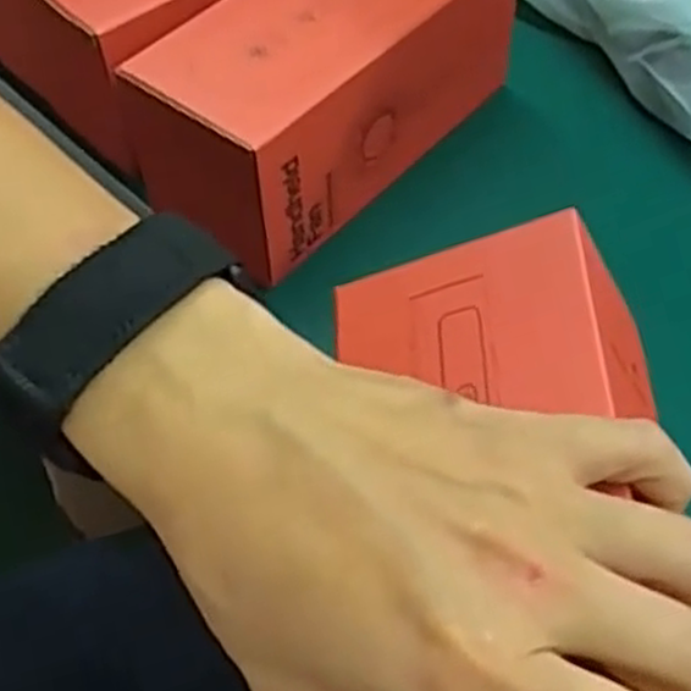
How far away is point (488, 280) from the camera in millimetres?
286

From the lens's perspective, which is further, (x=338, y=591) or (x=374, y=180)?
(x=374, y=180)

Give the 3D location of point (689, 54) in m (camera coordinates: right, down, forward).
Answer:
(0.162, -0.137, 0.434)

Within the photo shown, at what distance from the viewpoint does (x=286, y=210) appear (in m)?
0.394

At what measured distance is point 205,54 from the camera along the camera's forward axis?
1.262 feet

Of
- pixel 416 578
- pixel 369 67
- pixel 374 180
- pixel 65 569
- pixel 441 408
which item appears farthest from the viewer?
pixel 65 569

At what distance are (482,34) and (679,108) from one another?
0.103 meters

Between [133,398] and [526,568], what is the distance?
92 millimetres

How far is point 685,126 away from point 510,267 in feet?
0.726

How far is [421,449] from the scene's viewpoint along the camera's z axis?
0.696 ft

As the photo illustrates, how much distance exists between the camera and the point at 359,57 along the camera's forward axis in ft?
1.254

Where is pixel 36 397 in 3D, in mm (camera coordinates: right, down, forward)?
(-66, 11, 208)

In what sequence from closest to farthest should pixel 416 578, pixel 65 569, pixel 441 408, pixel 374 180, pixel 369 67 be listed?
pixel 416 578 < pixel 441 408 < pixel 369 67 < pixel 374 180 < pixel 65 569

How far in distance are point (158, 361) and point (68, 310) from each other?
0.075 feet

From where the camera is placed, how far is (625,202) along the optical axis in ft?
1.533

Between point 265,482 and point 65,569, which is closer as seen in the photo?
point 265,482

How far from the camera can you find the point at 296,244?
1.361 ft

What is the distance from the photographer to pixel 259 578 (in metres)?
0.200

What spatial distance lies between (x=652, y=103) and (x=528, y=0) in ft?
0.312

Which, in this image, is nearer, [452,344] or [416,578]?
[416,578]

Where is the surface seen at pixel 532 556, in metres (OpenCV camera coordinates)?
(0.039, 0.044, 0.198)

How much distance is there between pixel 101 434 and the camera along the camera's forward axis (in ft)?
0.692

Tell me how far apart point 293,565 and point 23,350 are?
7.4 centimetres
